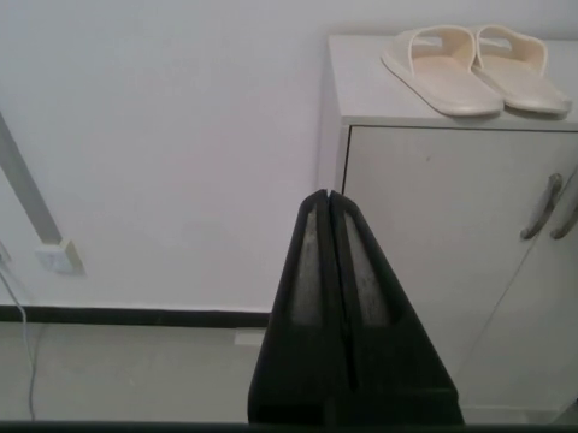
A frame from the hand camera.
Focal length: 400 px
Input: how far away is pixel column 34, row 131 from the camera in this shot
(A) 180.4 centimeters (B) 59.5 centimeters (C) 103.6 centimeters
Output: B
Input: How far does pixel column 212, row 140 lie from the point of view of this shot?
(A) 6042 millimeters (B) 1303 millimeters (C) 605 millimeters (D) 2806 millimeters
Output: C
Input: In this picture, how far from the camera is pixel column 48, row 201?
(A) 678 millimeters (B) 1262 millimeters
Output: A
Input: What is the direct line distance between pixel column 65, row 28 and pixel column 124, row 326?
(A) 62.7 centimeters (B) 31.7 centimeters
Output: A
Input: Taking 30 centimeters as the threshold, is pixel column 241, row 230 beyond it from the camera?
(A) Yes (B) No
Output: A
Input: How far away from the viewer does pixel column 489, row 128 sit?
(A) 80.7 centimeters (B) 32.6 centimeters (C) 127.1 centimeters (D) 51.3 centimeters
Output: B
